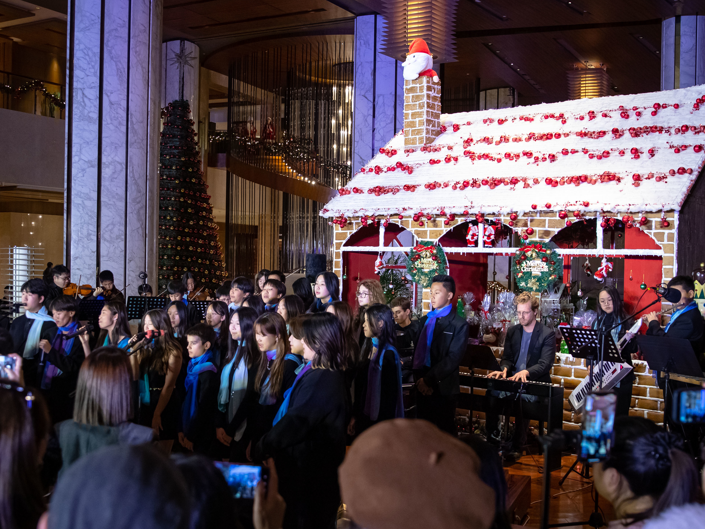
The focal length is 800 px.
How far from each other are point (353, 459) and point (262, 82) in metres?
20.7

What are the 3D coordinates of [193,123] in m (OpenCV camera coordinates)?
(-2.75, -2.43, 13.83)

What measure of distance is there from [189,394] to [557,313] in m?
5.37

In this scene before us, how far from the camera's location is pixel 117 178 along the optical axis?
11.2 m

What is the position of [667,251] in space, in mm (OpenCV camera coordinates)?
(3408, -139, 8862)

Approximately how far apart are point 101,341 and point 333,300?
6.35 ft

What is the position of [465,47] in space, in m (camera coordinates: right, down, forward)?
(2.59, -5.01, 18.83)

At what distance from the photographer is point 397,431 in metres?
1.65

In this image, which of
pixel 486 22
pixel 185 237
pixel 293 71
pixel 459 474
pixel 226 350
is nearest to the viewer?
pixel 459 474

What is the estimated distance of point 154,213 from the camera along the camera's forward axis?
11.6 metres

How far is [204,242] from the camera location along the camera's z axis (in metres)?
13.3

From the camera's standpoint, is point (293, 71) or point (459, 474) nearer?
point (459, 474)

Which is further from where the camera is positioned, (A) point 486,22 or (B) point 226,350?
(A) point 486,22

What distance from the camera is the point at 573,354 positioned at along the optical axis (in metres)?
7.18

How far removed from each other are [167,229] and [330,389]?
9.31 metres

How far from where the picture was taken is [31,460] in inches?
82.9

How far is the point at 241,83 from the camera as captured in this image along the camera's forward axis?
877 inches

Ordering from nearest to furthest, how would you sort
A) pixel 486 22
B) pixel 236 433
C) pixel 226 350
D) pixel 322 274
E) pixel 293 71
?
pixel 236 433 → pixel 226 350 → pixel 322 274 → pixel 486 22 → pixel 293 71

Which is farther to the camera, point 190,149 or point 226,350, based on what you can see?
point 190,149

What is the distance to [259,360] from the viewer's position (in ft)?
16.7

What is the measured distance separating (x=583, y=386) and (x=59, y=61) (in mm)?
19111

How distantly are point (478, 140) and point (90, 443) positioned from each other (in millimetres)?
9050

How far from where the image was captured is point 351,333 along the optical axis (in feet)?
19.6
